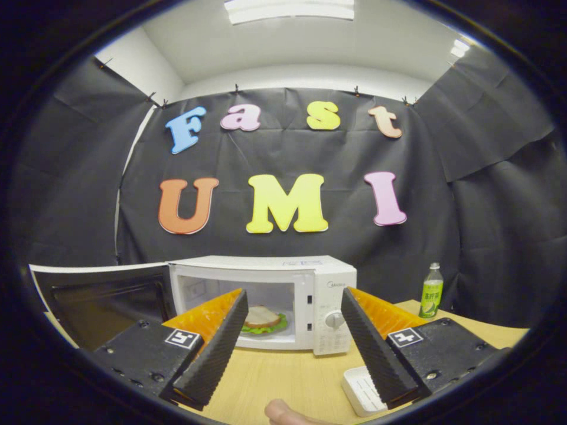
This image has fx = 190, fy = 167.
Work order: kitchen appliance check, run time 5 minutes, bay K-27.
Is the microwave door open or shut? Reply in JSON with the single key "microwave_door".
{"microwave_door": "open"}
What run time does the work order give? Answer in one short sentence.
The work order gives a run time of 5 minutes.
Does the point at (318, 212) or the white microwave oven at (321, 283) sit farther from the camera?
The point at (318, 212).
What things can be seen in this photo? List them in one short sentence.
There is a white microwave, a sandwich, a bottle with a green label, a white container, a wooden table, colourful letters on black cloth, and part of a finger at the bottom edge.
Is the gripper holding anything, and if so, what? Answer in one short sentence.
The gripper isn't holding anything.
